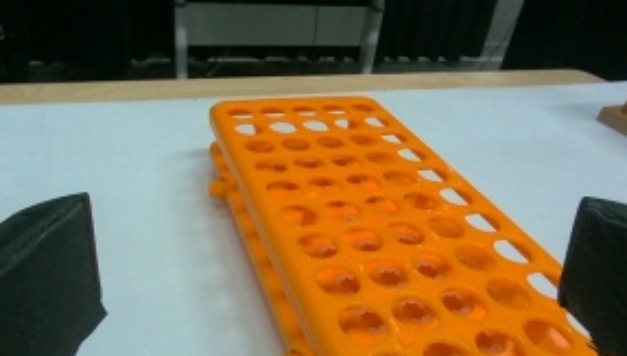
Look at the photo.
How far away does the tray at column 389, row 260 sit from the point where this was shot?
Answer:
Approximately 21 centimeters.
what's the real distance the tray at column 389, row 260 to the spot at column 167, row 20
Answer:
It comes to 215 centimeters.
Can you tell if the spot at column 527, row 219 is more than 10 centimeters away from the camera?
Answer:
yes
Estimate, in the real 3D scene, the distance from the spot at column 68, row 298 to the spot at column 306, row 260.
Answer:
About 13 centimeters.
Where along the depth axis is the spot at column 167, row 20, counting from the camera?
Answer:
Roughly 211 centimeters from the viewpoint.
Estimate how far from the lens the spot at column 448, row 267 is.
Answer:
Its depth is about 21 centimeters.
